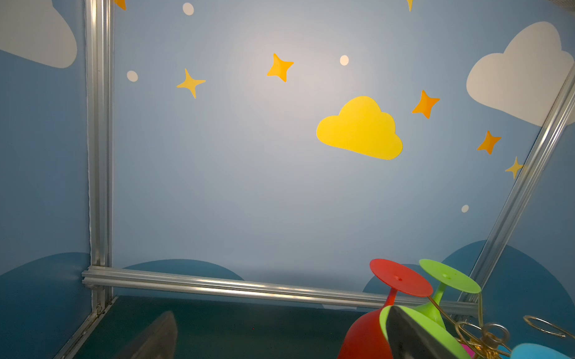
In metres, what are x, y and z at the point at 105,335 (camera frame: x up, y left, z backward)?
(-0.314, 0.396, -0.411)

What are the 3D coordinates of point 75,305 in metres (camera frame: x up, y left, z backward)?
(-0.256, 0.466, -0.419)

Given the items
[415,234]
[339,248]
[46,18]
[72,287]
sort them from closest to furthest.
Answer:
1. [46,18]
2. [72,287]
3. [339,248]
4. [415,234]

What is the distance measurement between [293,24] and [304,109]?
163mm

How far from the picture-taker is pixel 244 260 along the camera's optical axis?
0.574 m

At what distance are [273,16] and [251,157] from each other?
0.281m

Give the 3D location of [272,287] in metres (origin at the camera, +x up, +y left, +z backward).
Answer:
(-0.289, 0.043, -0.571)

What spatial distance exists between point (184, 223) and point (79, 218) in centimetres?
20.9

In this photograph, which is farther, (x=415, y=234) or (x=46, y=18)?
(x=415, y=234)

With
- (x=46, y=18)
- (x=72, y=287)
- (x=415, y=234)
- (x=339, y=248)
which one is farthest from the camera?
(x=415, y=234)

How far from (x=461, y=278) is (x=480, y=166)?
504mm

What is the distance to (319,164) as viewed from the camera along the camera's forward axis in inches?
21.99

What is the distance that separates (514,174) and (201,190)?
0.941m

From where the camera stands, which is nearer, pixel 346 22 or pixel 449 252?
pixel 346 22

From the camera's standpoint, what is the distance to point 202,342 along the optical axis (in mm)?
448

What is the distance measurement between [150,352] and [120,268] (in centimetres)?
60.8

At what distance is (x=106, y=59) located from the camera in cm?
42.7

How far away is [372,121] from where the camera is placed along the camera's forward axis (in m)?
0.564

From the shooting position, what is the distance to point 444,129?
0.610 meters

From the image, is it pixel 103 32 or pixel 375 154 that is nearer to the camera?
pixel 103 32

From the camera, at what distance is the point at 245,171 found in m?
0.523

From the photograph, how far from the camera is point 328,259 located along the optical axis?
2.065 feet

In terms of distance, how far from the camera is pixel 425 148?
2.007ft
